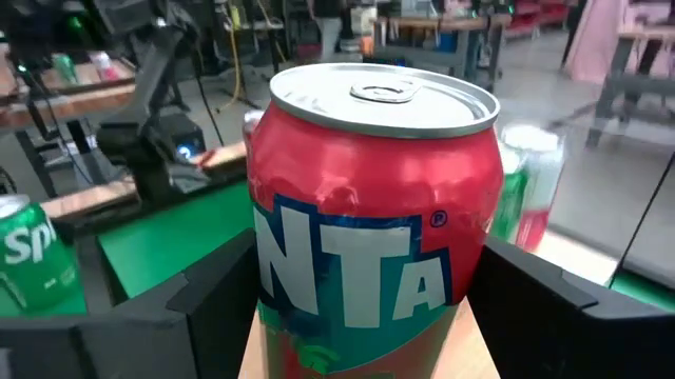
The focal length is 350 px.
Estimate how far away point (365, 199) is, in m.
0.064
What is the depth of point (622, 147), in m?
2.532
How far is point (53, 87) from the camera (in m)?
1.338
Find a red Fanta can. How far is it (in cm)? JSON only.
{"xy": [375, 220], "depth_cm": 6.6}
